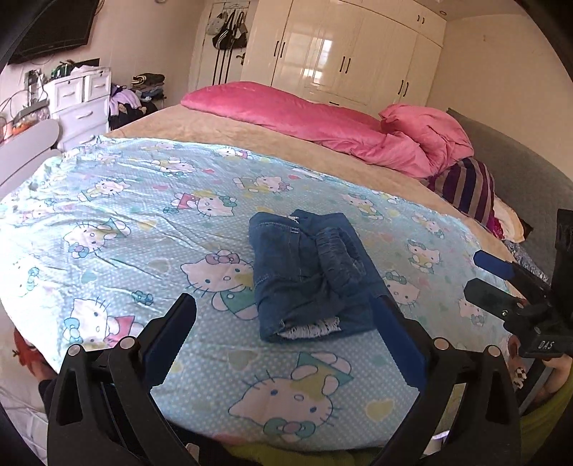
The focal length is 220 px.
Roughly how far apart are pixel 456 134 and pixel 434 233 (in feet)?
2.775

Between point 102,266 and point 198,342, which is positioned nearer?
point 198,342

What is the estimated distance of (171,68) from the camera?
196.6cm

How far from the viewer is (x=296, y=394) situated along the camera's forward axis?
7.09 inches

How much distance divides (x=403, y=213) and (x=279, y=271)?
46.0cm

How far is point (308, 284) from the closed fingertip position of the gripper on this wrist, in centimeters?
10.7

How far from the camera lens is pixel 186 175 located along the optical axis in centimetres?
45.3

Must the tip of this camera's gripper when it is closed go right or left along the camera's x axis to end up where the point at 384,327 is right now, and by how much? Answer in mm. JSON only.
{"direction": "right", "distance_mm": 49}

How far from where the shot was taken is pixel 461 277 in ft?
1.249

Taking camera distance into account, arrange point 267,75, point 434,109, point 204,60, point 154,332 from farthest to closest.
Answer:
point 204,60
point 267,75
point 434,109
point 154,332

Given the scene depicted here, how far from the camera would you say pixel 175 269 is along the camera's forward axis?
0.262 meters

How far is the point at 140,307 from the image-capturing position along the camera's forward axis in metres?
0.205

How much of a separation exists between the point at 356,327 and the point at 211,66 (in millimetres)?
3663

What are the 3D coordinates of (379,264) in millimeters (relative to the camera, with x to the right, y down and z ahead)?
(168, 50, 360)

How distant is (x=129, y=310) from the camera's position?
0.645 ft

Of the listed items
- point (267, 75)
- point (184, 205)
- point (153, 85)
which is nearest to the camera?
point (184, 205)

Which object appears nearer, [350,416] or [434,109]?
[350,416]

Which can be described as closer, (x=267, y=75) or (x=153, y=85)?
(x=153, y=85)

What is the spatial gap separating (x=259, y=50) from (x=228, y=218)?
8.865 feet

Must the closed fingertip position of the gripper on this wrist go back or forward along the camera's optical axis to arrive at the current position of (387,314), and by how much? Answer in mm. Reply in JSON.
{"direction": "back", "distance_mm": 38}

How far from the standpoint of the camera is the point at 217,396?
0.162 meters

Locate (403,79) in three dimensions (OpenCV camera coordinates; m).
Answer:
(1.494, -1.963, 1.928)

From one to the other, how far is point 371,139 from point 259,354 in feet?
3.074

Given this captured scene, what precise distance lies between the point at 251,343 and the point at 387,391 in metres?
0.169

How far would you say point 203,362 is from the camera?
18.4cm

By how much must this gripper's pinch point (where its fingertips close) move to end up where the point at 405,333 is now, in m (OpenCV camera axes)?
(0.050, 0.005, -0.056)

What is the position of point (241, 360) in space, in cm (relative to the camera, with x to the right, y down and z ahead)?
(-4.4, 12.7, 19.6)
